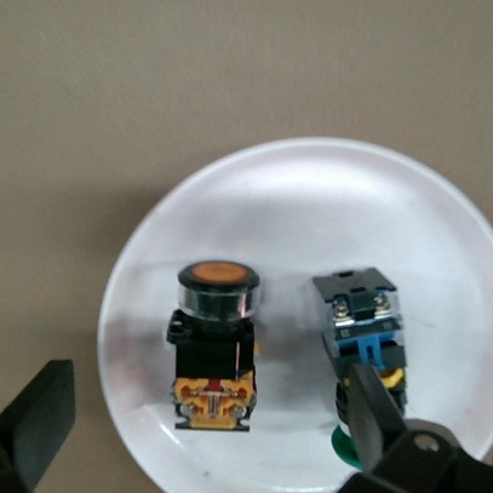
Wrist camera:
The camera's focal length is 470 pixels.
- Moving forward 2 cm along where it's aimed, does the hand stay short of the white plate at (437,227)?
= yes
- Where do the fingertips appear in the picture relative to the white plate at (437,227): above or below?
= below
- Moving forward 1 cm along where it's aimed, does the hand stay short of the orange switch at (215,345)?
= yes
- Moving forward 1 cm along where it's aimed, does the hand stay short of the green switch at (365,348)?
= yes
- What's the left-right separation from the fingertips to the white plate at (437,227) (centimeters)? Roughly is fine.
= right by 10
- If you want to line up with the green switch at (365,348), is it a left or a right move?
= right
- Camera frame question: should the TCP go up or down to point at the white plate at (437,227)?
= up
